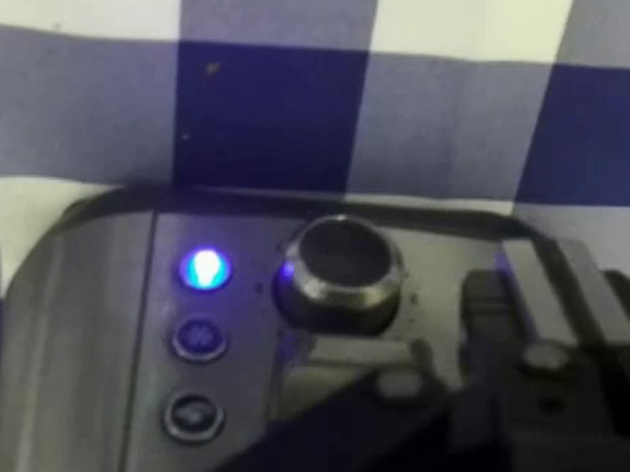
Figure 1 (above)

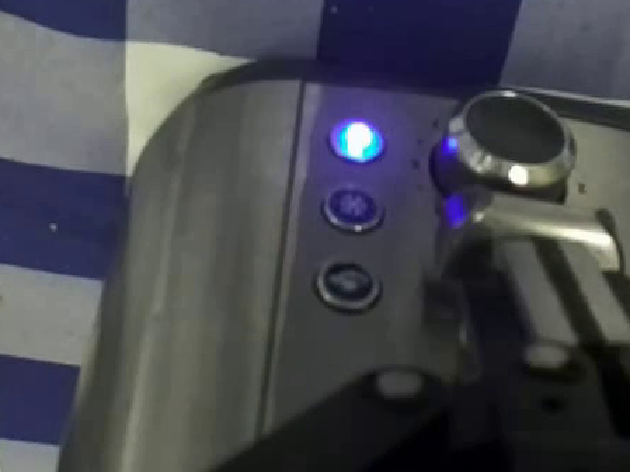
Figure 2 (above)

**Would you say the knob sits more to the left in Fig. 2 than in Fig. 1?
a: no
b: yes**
a

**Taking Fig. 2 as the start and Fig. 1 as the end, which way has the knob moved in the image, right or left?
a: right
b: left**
b

